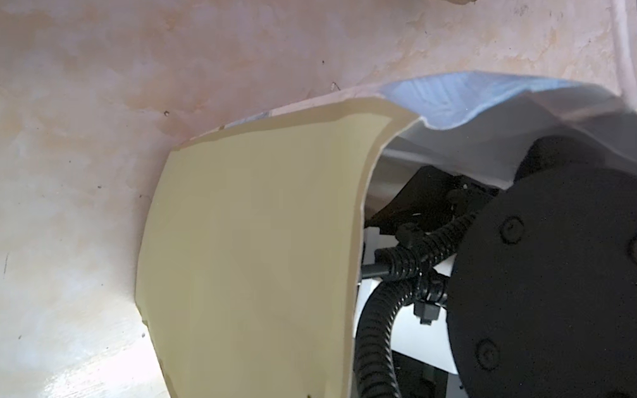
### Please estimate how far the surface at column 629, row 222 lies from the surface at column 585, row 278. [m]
0.014m.

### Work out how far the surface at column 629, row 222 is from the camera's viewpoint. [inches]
3.5in.

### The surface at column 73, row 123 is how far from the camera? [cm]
28.0cm.

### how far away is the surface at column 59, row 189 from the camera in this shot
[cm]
27.9cm.

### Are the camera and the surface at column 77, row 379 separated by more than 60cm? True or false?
False.

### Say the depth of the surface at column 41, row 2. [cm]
26.8cm.

